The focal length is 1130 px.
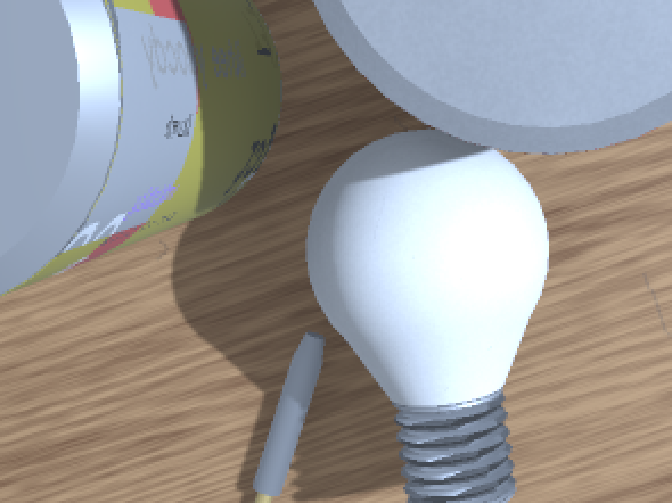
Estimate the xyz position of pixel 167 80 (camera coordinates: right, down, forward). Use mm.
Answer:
(-26, -26, 181)

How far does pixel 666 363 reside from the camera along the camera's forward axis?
271 mm

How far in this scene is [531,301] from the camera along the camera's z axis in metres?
0.237

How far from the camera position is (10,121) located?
0.521 feet

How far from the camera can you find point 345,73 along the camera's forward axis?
27.3cm

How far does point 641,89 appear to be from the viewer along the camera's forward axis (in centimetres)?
15.7

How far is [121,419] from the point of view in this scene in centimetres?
29.3

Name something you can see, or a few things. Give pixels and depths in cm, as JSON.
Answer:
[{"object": "plug", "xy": [283, 433], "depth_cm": 28.0}, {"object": "bulb", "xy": [433, 301], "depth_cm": 22.5}]

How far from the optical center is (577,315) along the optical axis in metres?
0.273

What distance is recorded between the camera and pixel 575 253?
0.271 metres
